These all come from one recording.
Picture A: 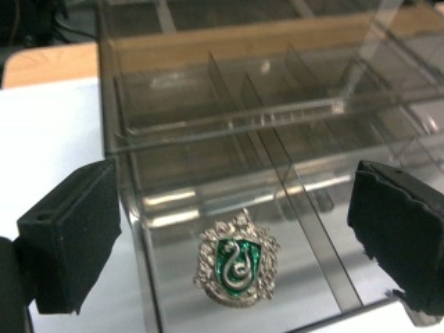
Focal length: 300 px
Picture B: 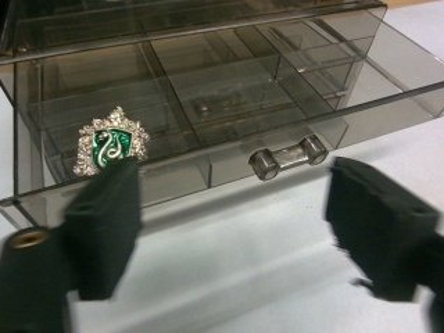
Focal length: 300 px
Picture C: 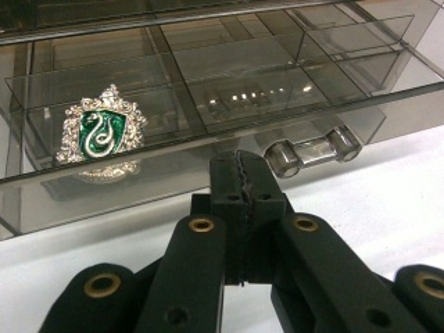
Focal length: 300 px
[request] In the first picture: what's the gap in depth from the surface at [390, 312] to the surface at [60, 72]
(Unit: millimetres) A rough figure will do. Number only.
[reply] 134
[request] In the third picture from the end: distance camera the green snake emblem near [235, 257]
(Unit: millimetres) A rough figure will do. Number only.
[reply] 113
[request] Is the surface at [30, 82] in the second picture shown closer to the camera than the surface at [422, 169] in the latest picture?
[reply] yes
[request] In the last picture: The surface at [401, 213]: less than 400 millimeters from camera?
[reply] yes
